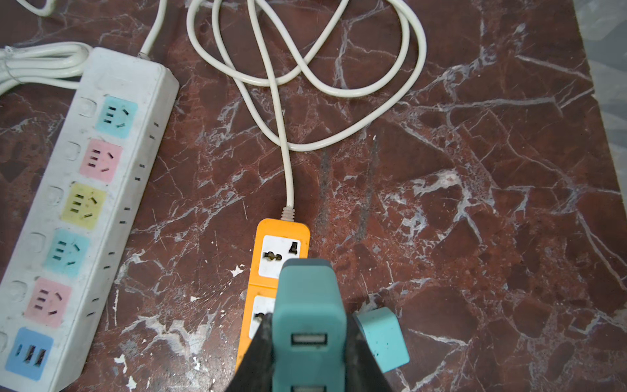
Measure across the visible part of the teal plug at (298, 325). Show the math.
Actual span: about 2.5 cm
Opposite edges: (272, 325), (346, 325)
Apparent span = 346 - 272 = 74 px
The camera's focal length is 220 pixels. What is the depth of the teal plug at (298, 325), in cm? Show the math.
Depth = focal length * actual span / apparent span = 220 * 2.5 / 74 = 7.4 cm
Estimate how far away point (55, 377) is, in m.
0.19
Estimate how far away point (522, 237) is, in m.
0.23
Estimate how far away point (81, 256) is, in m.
0.20
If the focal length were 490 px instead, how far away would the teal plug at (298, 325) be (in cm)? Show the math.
Depth = focal length * actual span / apparent span = 490 * 2.5 / 74 = 16.6 cm
